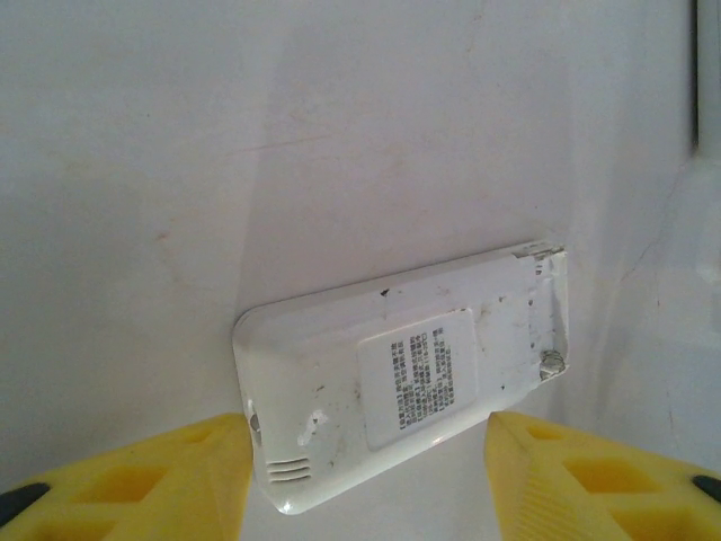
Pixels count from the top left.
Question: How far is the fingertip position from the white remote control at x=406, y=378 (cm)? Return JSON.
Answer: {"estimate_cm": 2.9}

